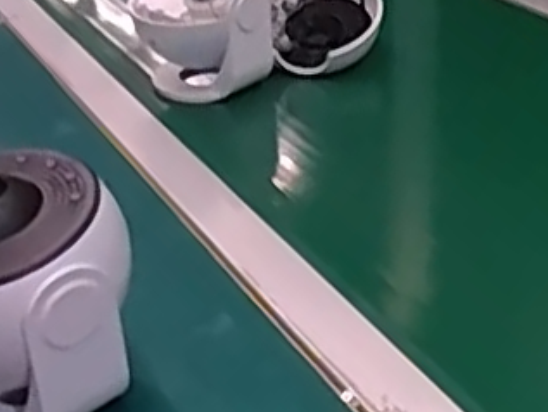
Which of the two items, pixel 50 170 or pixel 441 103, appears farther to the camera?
pixel 441 103

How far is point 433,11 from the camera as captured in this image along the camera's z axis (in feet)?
3.964

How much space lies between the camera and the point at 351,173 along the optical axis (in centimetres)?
139.3

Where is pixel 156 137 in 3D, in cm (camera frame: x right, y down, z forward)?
(-10.7, -6.2, 89.6)

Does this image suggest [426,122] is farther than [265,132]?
Yes

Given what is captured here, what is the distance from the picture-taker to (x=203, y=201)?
87.1 cm

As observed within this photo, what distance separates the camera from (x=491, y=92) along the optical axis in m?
1.277

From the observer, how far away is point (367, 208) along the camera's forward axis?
1.421 metres

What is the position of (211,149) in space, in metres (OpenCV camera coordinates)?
(-0.054, -0.049, 0.851)

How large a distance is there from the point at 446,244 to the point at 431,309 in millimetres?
108

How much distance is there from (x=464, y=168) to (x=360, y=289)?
0.248 metres

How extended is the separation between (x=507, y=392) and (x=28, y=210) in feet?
3.699

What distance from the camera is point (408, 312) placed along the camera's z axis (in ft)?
4.838

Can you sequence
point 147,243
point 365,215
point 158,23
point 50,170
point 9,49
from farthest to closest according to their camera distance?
point 365,215 → point 9,49 → point 158,23 → point 147,243 → point 50,170

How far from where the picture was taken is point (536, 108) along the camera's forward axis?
1282 mm

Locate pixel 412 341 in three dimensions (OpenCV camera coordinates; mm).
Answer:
(207, 202, 1485)

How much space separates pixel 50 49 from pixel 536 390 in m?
0.891

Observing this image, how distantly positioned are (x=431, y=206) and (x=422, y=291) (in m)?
0.136

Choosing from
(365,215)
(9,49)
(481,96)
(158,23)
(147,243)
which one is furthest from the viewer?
(365,215)

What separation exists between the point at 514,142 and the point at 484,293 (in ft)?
0.792

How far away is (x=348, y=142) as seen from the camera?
1366 mm

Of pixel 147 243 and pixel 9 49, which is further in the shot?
pixel 9 49

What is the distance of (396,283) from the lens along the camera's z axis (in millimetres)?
1465
